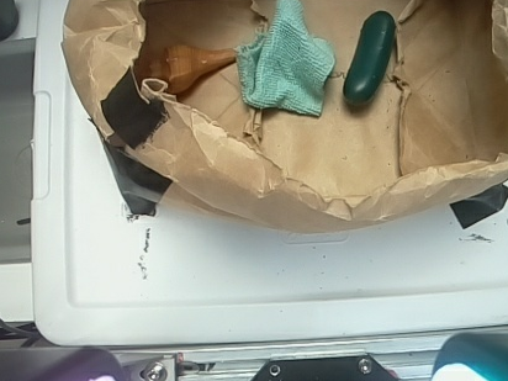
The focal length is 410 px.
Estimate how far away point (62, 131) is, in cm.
29.4
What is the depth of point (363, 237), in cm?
28.9
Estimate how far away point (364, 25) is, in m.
0.285
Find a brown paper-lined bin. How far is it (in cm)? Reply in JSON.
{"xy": [299, 192], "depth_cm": 15.9}
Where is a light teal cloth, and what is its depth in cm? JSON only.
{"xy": [289, 54], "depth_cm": 27.5}
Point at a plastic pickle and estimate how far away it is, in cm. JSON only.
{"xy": [371, 57], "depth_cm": 27.7}
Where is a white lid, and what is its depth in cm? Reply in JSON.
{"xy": [324, 273], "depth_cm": 28.7}
